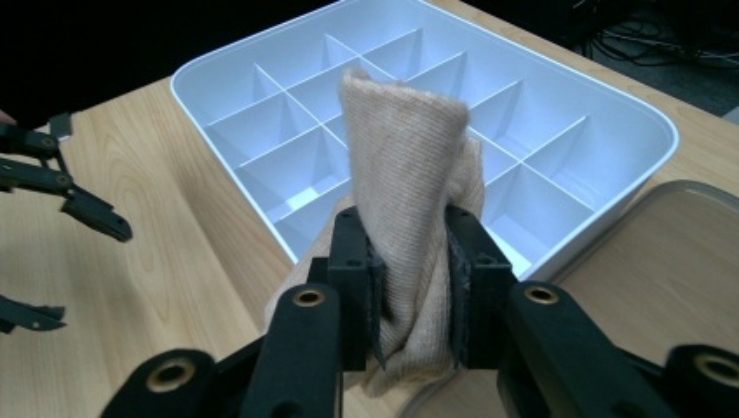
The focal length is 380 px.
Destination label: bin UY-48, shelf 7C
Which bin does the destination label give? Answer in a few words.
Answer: Bin UY-48
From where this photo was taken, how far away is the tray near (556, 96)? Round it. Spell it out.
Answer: Twenty-nine centimetres.
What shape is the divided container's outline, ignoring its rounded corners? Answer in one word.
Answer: Rectangular
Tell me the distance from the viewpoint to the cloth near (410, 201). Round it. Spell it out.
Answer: Seven centimetres.
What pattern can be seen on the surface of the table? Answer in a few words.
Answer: Light wood grain
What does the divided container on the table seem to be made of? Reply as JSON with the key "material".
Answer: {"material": "plastic"}
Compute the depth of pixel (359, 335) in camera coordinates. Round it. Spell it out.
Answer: Seven centimetres.
